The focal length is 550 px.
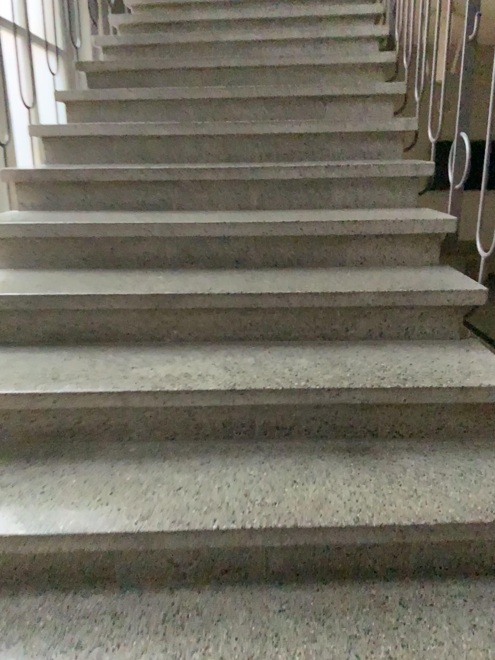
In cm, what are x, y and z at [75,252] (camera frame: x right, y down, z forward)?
(-58, -24, 187)

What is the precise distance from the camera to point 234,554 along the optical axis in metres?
1.14

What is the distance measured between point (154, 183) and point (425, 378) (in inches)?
51.1

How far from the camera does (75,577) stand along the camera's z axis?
1136mm

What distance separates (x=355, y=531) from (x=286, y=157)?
1622mm

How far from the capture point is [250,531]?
3.58 feet

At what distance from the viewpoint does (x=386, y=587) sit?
1.12 meters

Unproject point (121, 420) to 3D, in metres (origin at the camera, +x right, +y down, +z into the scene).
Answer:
(-0.31, 0.24, 1.38)

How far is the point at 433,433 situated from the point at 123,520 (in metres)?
0.78

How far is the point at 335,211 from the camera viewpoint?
1.86 metres

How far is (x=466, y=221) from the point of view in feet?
5.95

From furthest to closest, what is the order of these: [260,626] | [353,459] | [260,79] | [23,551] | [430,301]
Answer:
[260,79]
[430,301]
[353,459]
[23,551]
[260,626]

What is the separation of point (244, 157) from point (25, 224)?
3.02 feet

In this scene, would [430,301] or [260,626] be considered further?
[430,301]

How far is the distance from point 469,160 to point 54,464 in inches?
60.7

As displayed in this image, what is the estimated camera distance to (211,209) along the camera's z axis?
209 centimetres

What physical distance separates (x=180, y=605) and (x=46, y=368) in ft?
2.23

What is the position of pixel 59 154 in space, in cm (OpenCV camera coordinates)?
(-82, -74, 241)

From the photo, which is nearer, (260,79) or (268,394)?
(268,394)

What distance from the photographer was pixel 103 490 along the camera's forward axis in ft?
3.90

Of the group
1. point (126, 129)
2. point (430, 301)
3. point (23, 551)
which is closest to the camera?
point (23, 551)

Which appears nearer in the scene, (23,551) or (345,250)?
(23,551)

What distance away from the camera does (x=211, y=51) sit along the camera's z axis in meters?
2.86
